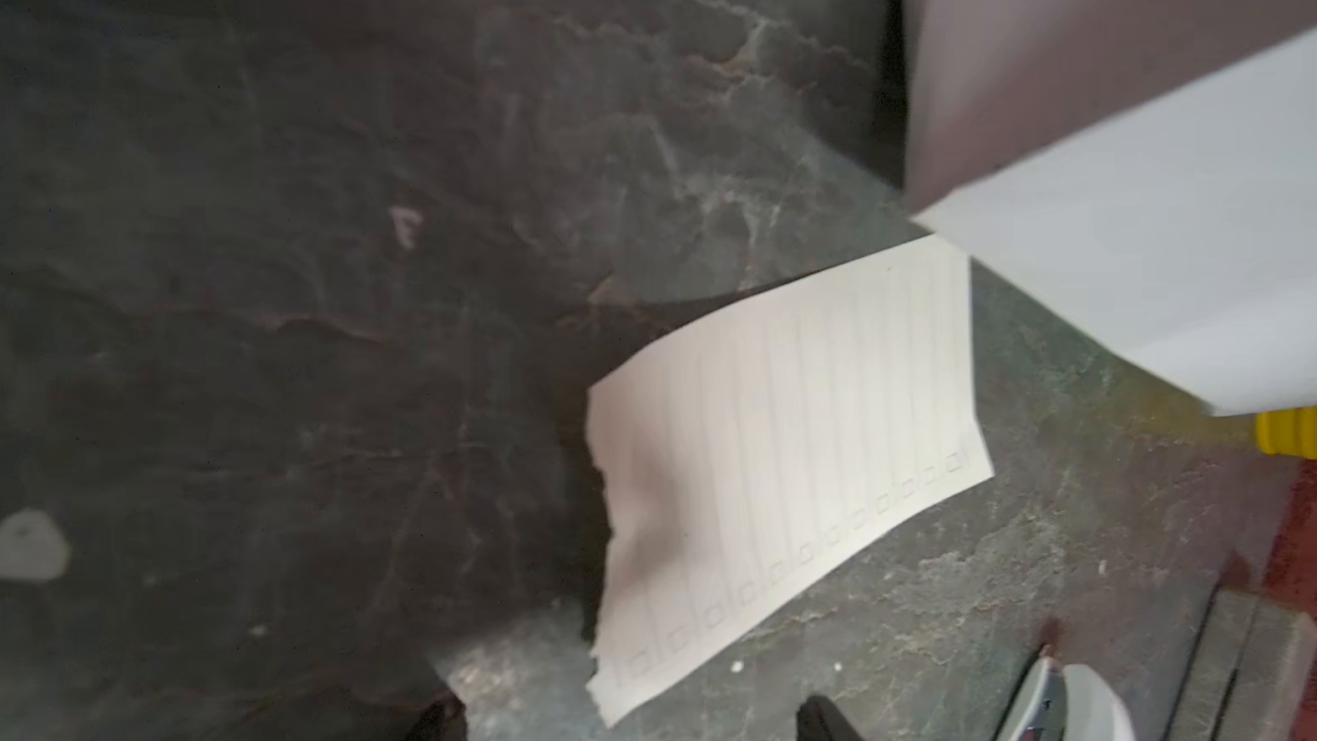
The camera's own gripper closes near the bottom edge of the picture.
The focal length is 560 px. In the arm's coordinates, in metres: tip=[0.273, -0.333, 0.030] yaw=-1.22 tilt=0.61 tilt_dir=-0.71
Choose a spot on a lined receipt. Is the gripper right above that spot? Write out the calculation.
Lined receipt: at (787, 424)
Going straight down, the gripper lands at: (579, 667)
Gap right in the picture ≈ 0.053 m
Gap up in the picture ≈ 0.040 m
Picture right, in the arm's axes = (cos(yaw), sin(yaw)) = (cos(-1.22), sin(-1.22)) = (0.344, -0.939)
Picture up, in the arm's axes = (-sin(yaw), cos(yaw)) = (0.939, 0.344)
Move = gap right × picture right + gap up × picture up = 0.053 × (0.344, -0.939) + 0.040 × (0.939, 0.344) = (0.056, -0.036) m
Target = tip + move = (0.273, -0.333) + (0.056, -0.036) = (0.329, -0.369) m
Distance to move = √(0.056² + (-0.036)²) = 0.067 m
Lined up (within 0.02 m)? 0.067 ≥ 0.02, so no
